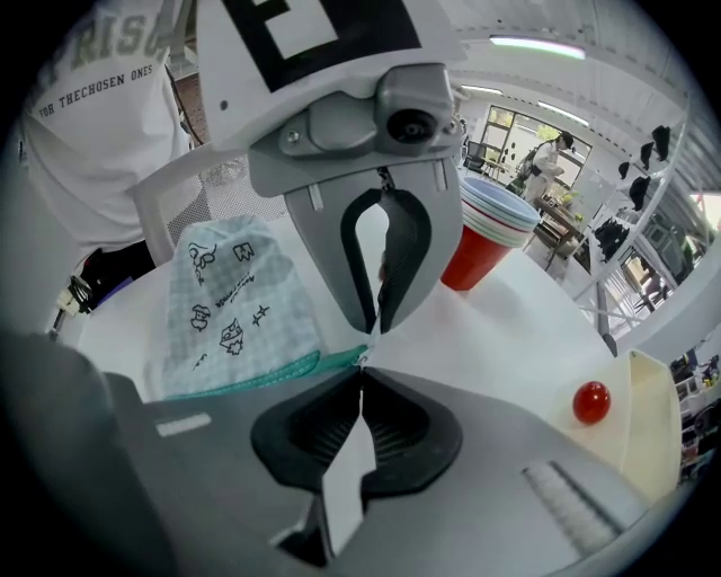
The spot at (317,246) has a depth from the camera of 102 mm.
The z-distance from the camera to the spot at (496,204) is 92 mm.
From where the picture was taken, the spot at (423,286) is about 112 mm away.
The distance between the lens and the spot at (438,331) is 138 mm.
The distance from the camera to the spot at (381,351) is 125 mm.
Comparing the spot at (355,158) with the spot at (219,200), the nearer to the camera is the spot at (355,158).
